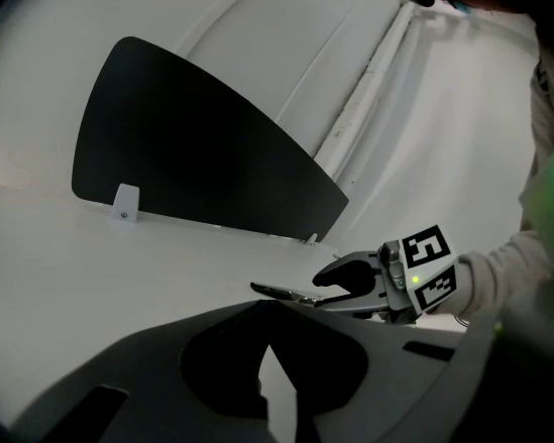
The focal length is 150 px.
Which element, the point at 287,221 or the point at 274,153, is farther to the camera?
the point at 287,221

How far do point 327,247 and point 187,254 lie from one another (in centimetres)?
72.7

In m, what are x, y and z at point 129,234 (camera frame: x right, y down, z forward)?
(-0.225, 0.017, 0.174)

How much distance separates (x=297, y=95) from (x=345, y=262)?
48.8 cm

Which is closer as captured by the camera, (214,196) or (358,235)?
(214,196)

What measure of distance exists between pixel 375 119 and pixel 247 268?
869 mm

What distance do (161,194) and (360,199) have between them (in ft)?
3.164

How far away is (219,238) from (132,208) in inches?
6.97

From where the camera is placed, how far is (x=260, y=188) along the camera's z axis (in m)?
0.342

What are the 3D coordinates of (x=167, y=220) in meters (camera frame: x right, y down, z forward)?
(-0.214, -0.004, 0.256)

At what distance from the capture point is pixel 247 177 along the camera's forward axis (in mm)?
306

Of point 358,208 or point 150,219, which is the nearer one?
point 150,219

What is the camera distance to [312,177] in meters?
0.427

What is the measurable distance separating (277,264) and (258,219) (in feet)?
0.411

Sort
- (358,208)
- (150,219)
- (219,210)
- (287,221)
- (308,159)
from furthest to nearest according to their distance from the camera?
(358,208)
(287,221)
(308,159)
(219,210)
(150,219)

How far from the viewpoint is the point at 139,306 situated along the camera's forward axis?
112 mm

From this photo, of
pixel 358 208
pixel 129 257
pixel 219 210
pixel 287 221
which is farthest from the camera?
pixel 358 208

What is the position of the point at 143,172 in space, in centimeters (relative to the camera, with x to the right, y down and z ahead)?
(-20.3, -8.0, 18.2)

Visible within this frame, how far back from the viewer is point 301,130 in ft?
1.589

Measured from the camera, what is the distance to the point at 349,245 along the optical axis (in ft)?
3.051

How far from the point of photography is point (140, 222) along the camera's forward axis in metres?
0.208

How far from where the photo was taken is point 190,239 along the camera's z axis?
255 millimetres

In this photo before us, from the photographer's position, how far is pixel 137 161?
0.555 ft
